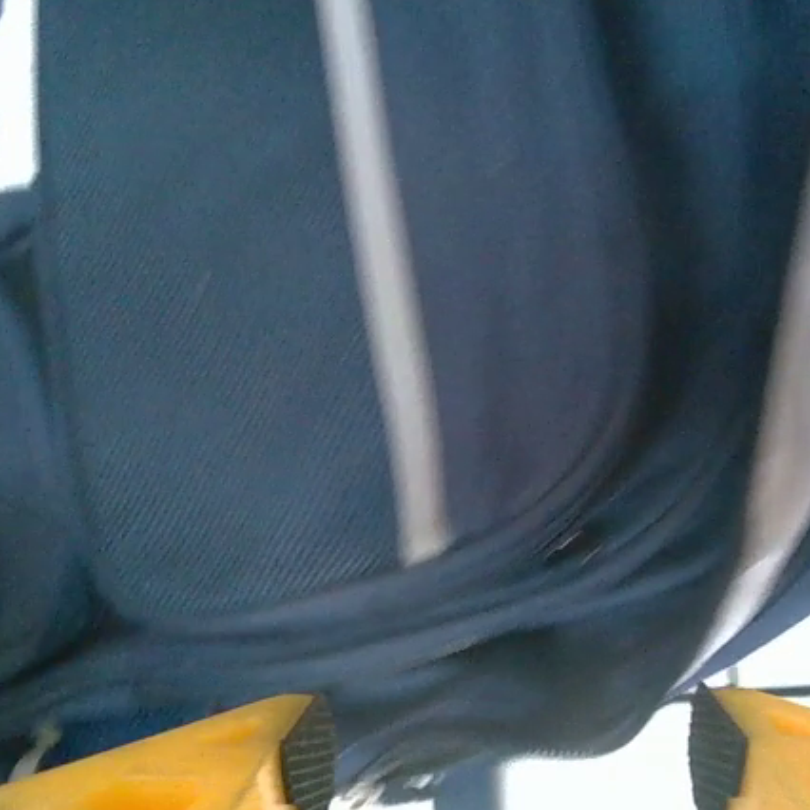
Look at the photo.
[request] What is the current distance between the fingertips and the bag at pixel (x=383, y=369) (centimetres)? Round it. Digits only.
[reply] 9
